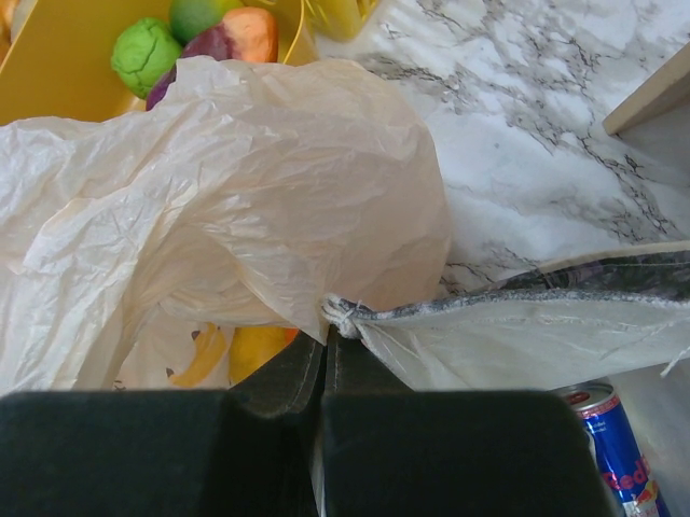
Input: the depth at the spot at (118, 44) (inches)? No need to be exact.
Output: 15 inches
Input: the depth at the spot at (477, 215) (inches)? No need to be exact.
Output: 15 inches
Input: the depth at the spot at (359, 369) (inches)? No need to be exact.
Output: 4 inches
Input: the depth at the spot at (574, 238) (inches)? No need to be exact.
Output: 14 inches
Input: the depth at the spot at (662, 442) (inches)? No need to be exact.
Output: 13 inches
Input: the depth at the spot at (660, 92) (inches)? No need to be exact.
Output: 11 inches
